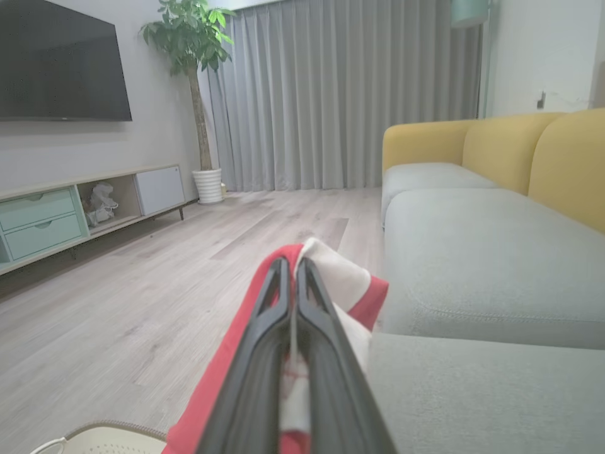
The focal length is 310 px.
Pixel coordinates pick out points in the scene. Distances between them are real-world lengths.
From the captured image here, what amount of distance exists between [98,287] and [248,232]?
3.395ft

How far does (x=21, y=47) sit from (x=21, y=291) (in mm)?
1378

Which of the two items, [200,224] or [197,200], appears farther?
[197,200]

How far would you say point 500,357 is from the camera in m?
0.374

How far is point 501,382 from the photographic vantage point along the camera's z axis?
1.078 feet

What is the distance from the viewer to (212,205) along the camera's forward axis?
3.301 meters

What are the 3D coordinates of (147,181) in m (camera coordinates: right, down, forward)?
(-1.171, -0.342, 2.291)

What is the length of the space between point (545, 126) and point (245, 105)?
3210 mm

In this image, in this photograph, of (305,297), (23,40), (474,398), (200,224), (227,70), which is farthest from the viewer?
(227,70)

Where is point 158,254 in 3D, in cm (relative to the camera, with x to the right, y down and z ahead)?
(-91.9, 17.5, 192.0)

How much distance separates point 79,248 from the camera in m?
2.175

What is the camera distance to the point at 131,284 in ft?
4.961

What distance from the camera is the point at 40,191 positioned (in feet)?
5.023

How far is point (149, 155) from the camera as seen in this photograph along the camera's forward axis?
109.44 inches

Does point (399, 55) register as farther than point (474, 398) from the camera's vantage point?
Yes

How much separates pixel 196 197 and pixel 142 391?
2.890 meters

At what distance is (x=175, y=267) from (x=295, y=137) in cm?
255.7

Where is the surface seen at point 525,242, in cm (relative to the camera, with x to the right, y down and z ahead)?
(52.1, 3.6, 72.5)

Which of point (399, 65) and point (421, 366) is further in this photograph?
point (399, 65)

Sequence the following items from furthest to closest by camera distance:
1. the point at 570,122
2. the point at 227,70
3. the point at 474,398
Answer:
the point at 227,70, the point at 570,122, the point at 474,398

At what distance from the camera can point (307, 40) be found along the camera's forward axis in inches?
136.78

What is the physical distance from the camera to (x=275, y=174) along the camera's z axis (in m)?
3.975

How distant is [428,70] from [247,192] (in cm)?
245.6
